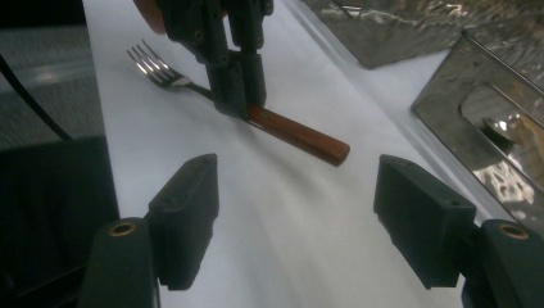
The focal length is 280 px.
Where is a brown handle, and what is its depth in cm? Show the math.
Position in the image: (312, 141)
Endpoints: (249, 114), (345, 156)
Apparent size = √((345 − 249)² + (156 − 114)²) = 105 px
Physical size ≈ 7.1 cm
Distance from the camera = focal length × physical size / apparent size = 280 × 7.1 / 105 = 18.9 cm
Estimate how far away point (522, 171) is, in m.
0.181
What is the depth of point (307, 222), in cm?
18.1
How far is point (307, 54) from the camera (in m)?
0.282
